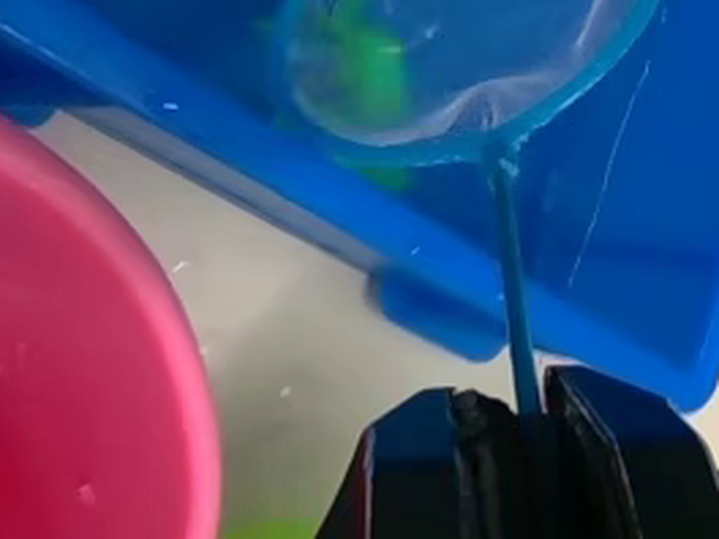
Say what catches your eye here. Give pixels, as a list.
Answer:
- small blue-rimmed round mesh net (467, 4)

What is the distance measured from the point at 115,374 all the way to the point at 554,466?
4.05 inches

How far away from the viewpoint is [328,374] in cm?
26.5

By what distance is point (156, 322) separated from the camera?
15.2 cm

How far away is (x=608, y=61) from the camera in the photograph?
0.180 m

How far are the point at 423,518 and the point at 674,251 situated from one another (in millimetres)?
197

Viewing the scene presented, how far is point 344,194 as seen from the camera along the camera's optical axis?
185 millimetres

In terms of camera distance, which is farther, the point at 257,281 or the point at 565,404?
the point at 257,281

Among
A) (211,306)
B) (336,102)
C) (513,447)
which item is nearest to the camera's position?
(513,447)

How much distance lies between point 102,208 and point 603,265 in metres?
0.150

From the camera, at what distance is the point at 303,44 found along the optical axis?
0.619 ft

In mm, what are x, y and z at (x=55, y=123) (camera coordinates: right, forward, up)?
(-59, 218, 28)

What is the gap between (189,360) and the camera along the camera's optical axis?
0.507ft

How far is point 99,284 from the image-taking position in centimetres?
15.6

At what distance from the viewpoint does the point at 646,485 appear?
6.6cm

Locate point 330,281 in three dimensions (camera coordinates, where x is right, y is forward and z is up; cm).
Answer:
(-0.7, 26.2, -0.3)

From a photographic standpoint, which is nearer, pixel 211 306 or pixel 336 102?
pixel 336 102

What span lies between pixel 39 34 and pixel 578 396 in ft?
0.322
